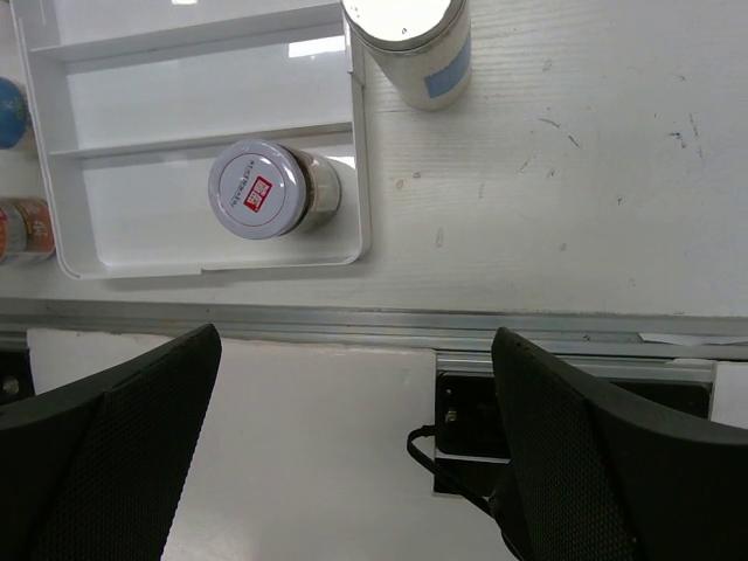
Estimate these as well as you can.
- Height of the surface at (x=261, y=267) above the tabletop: 0.7 inches
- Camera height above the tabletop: 14.4 inches
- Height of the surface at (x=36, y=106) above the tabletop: 1.7 inches
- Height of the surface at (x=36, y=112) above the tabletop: 1.7 inches
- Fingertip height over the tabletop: 8.8 inches
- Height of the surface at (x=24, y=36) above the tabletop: 1.7 inches
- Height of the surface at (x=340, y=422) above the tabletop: 0.0 inches
